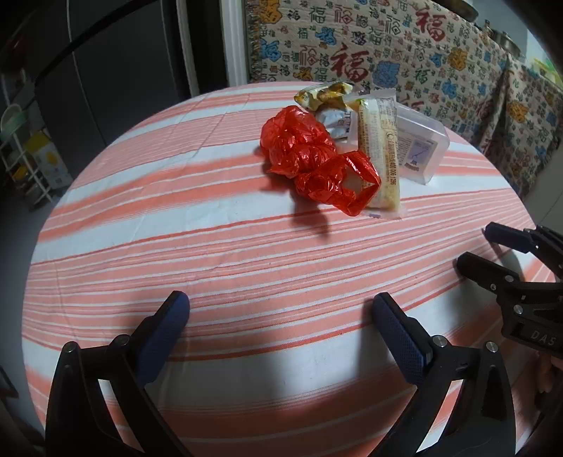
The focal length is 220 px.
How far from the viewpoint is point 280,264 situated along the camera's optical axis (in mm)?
120

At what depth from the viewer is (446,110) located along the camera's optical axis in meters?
0.522

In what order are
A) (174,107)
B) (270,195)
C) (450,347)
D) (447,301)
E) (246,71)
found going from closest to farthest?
1. (450,347)
2. (447,301)
3. (270,195)
4. (174,107)
5. (246,71)

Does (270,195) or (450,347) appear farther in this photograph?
(270,195)

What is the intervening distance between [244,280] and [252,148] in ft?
0.422

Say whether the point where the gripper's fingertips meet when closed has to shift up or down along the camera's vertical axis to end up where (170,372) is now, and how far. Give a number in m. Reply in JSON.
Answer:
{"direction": "down", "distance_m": 0.035}

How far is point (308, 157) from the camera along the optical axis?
131 millimetres

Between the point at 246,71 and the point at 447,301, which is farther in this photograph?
the point at 246,71

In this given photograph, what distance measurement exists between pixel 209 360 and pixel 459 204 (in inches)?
9.11

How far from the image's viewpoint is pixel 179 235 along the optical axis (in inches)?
5.21

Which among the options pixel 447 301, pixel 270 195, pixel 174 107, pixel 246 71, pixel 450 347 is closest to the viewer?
pixel 450 347

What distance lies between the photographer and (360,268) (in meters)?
0.117

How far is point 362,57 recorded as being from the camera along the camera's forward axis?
445 millimetres

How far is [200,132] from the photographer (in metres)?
0.218

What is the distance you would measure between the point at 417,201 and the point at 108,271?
23.9 cm

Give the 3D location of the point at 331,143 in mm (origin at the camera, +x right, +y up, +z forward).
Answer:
(36, 63, 141)

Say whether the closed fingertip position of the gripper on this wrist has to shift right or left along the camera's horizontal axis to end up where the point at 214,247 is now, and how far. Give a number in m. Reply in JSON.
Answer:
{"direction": "left", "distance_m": 0.040}

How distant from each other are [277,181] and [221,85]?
53.8 cm

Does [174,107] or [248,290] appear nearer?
[248,290]

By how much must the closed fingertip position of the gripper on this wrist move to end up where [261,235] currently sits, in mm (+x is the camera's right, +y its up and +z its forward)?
(-11, 33, 1)

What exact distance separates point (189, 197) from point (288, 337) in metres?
0.120

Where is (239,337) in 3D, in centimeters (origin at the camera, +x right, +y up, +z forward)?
(-2.0, -5.1, 9.6)

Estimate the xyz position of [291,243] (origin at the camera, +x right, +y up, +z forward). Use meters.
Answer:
(0.007, -0.006, 0.129)

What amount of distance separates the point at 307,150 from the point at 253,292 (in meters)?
0.093

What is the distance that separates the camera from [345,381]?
81mm

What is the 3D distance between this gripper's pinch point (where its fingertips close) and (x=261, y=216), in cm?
4.8

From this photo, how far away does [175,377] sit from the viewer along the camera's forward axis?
8.0 cm
